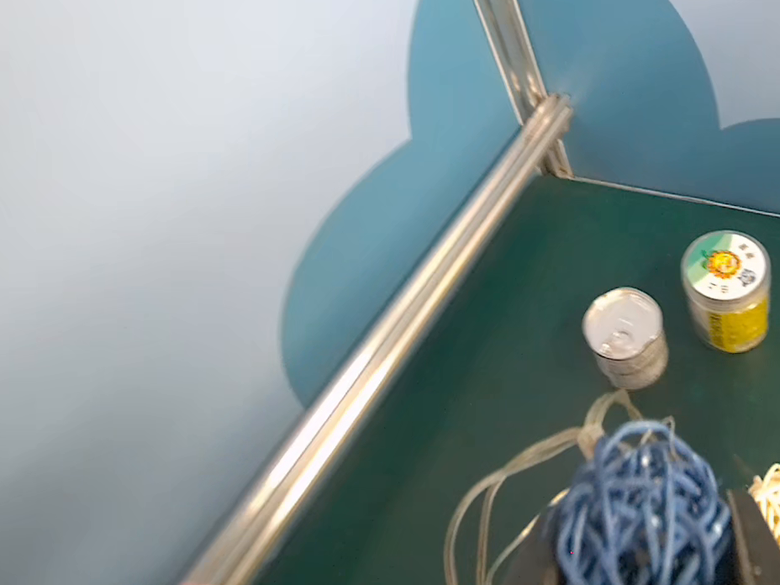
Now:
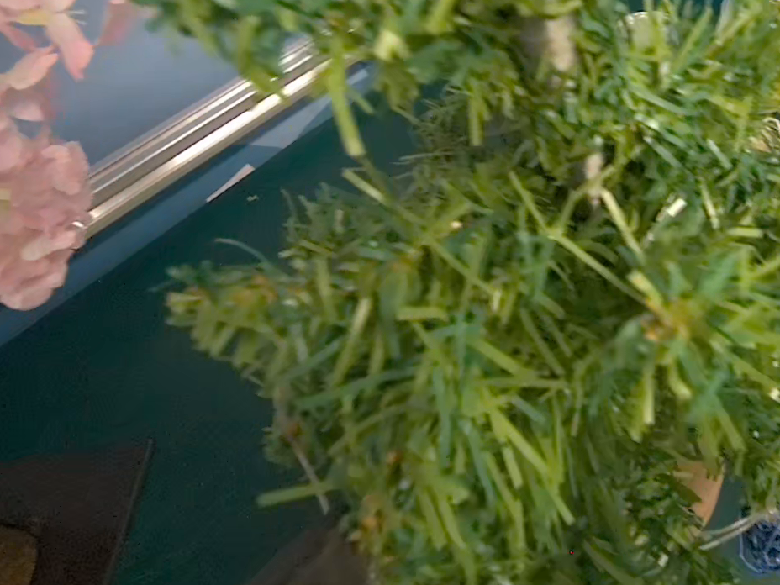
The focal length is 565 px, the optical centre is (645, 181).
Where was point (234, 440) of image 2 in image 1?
out of view
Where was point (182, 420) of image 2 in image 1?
out of view
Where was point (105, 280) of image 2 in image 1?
out of view
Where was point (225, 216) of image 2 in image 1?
out of view
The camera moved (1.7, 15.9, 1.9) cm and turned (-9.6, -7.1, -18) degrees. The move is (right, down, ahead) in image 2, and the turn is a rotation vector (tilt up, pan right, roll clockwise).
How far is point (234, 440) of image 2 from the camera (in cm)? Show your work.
In image 1: out of view, so can't triangulate
Depth ≈ 39.1 cm
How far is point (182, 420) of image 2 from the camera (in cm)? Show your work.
In image 1: out of view, so can't triangulate
Depth ≈ 39.8 cm
